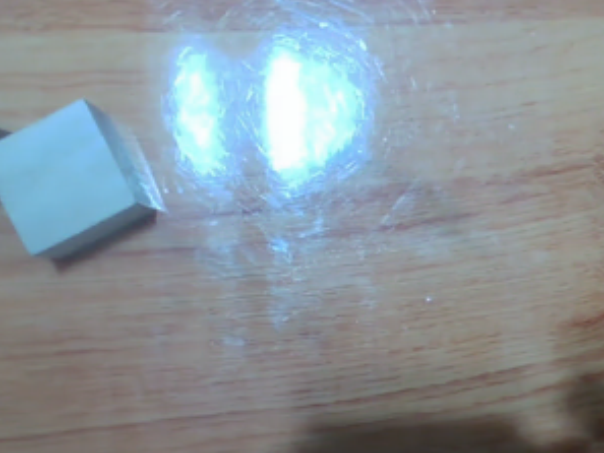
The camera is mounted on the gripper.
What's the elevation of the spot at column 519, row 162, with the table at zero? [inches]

Approximately 0.0 in

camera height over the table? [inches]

Approximately 16.8 in

